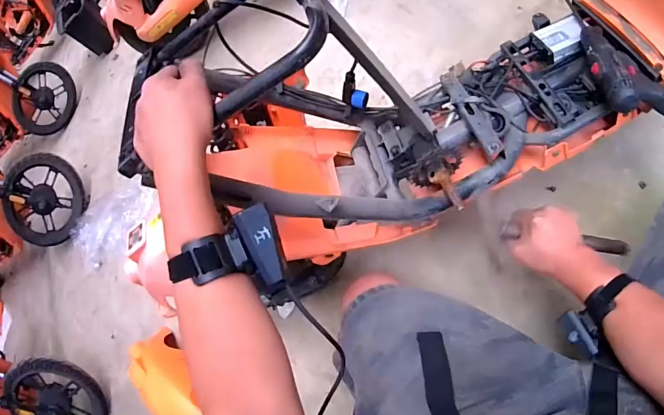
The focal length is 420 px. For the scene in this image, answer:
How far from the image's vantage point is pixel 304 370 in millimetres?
845

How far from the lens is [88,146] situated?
1529mm

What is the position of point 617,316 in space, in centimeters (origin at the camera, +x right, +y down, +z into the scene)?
(31.5, 13.2, 38.5)

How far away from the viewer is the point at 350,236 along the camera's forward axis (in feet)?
2.108

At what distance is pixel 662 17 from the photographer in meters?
0.434

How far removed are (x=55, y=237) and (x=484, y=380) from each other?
5.324ft

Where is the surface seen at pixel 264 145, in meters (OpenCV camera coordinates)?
(-0.112, -0.101, 0.688)

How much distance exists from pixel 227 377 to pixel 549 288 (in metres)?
0.671

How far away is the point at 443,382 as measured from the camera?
1.583 ft

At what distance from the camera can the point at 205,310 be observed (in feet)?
1.030

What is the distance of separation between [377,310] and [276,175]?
24.9cm

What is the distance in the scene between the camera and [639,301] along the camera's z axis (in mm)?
371

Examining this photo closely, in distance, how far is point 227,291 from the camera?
323 millimetres

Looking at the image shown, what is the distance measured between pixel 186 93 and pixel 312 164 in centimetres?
36.1

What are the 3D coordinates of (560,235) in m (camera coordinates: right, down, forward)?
(0.293, 0.041, 0.488)

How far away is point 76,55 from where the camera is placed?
2.118m
